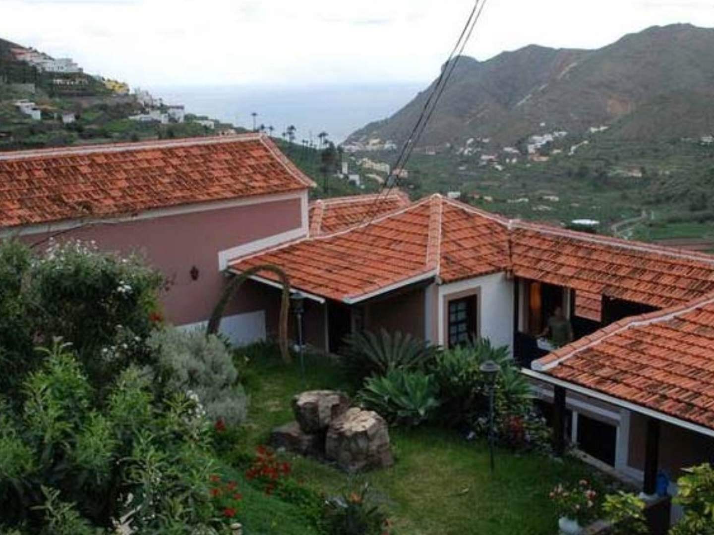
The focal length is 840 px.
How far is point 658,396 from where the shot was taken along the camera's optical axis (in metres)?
10.3

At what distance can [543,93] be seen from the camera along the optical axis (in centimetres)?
6978

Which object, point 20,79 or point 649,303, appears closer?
point 649,303

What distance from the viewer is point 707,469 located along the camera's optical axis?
658 cm

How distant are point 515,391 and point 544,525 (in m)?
3.20

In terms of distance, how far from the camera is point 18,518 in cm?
457

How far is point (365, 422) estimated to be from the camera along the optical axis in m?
11.6

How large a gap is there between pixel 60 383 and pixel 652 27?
248 ft

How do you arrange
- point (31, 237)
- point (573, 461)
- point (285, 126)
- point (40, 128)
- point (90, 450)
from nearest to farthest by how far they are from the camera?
point (90, 450) → point (573, 461) → point (31, 237) → point (40, 128) → point (285, 126)

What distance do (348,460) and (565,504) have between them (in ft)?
10.3

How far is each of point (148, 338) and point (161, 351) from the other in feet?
1.54

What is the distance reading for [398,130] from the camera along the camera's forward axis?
7166 cm

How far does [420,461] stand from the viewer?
39.1 ft

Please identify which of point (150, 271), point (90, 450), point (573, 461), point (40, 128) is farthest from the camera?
point (40, 128)

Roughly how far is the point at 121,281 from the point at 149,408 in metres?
2.06

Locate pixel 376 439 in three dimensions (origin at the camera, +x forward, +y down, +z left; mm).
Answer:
(11594, 2358, -264)

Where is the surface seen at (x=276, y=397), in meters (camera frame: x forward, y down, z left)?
(14.54, 2.23, 1.37)

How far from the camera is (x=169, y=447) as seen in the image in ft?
16.3

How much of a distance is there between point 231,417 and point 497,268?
6.09 metres

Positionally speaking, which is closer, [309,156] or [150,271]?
[150,271]

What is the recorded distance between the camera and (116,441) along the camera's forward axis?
4700mm

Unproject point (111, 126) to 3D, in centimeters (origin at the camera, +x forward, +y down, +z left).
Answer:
(4119, -680, 1177)

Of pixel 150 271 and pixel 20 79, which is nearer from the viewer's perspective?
pixel 150 271
